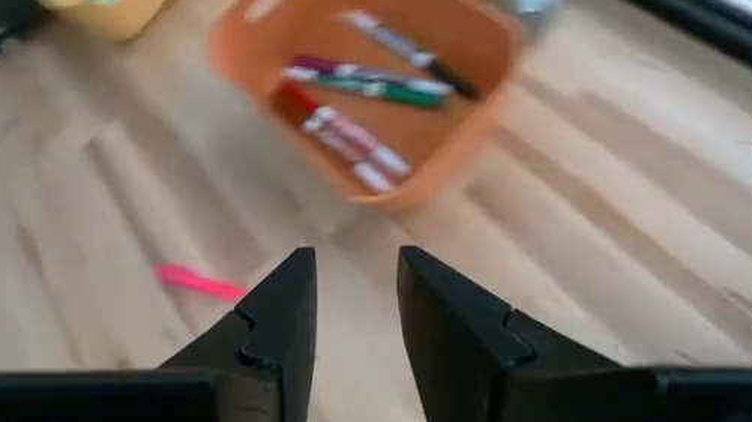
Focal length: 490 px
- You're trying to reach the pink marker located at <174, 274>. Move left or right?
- left
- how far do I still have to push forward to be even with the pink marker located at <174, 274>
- ~9.8 in
